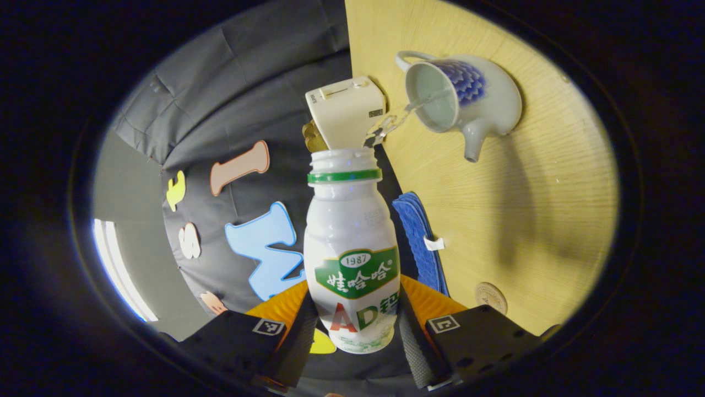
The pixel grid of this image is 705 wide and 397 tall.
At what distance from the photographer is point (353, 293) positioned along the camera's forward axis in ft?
0.265

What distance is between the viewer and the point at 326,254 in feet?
0.268

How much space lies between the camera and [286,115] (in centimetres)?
54.7

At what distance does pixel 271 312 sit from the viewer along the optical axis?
77 millimetres

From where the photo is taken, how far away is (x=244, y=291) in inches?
21.12

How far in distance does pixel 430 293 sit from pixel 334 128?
1.185ft

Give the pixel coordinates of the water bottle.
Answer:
[352, 259]

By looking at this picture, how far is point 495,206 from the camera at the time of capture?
0.171 metres

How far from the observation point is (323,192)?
3.34 inches

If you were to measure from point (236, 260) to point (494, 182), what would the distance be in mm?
792

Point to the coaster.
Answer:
(491, 297)

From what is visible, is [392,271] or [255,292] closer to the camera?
[392,271]

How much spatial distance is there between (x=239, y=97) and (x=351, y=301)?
0.901 metres

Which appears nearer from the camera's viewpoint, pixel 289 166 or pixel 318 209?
pixel 318 209

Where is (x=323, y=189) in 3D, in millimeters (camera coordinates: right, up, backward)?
(-15, 7, -85)

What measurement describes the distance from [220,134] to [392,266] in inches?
35.82

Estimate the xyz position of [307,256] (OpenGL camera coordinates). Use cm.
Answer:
(-2.5, -3.4, -9.1)

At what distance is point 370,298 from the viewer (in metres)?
0.085

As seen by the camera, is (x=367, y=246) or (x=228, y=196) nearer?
(x=367, y=246)

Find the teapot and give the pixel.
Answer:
(460, 97)
